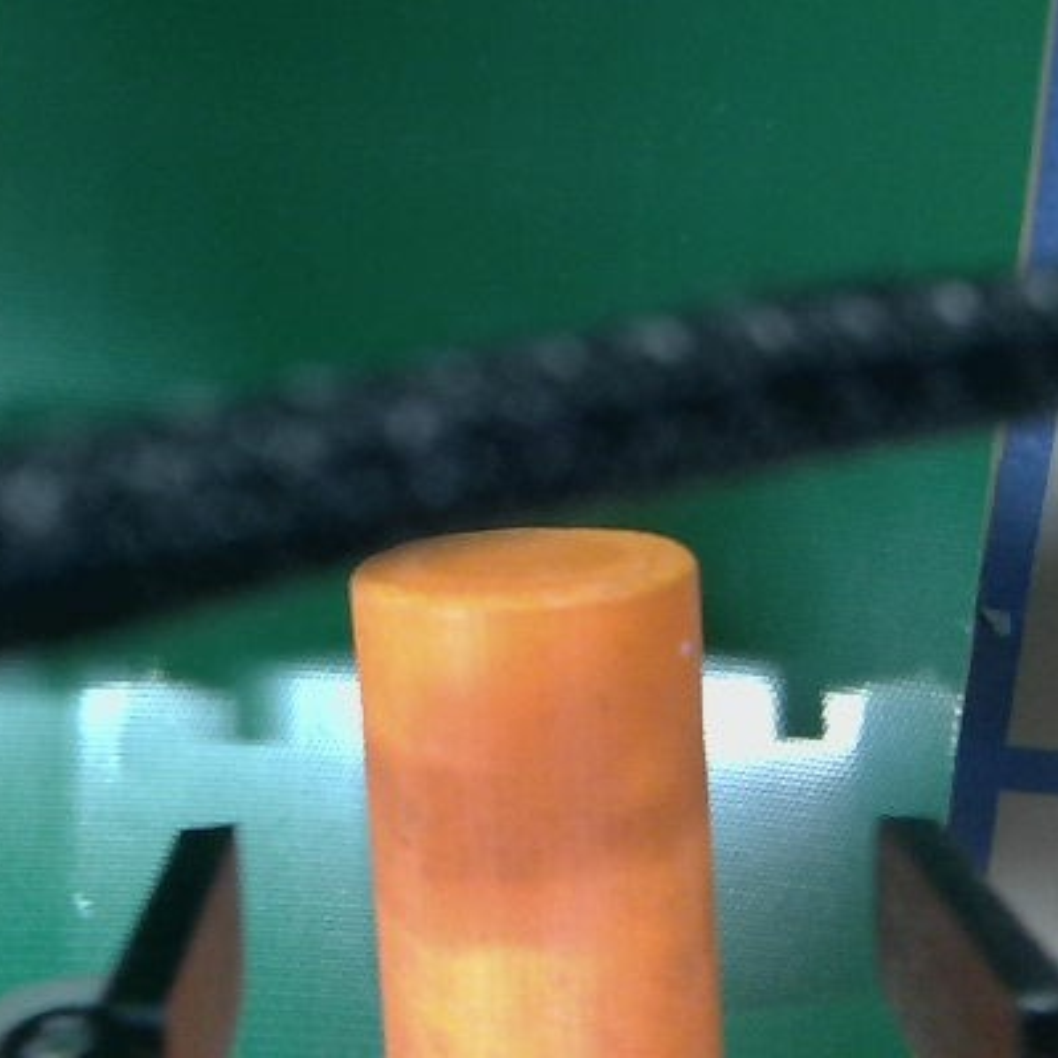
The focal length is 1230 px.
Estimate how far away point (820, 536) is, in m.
0.18
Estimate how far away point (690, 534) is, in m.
0.18
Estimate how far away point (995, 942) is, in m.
0.12
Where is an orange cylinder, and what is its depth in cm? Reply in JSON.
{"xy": [529, 658], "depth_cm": 13.5}
